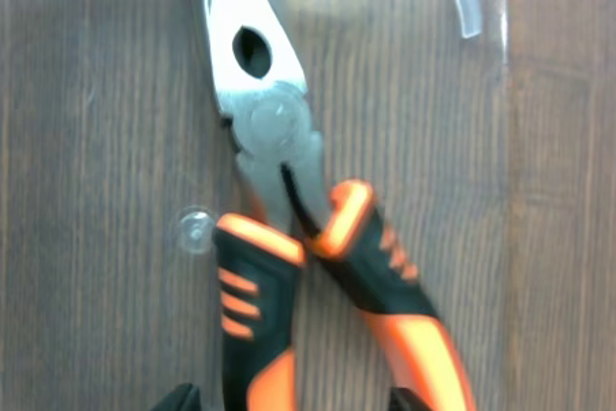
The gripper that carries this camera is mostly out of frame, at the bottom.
the orange-and-black pliers at <260, 82> alignment move from the gripper axis: left by 0.6 cm; up by 6.4 cm
jaw tips to the orange-and-black pliers at <260, 82> forward along the gripper's pointing direction: 2.0 cm
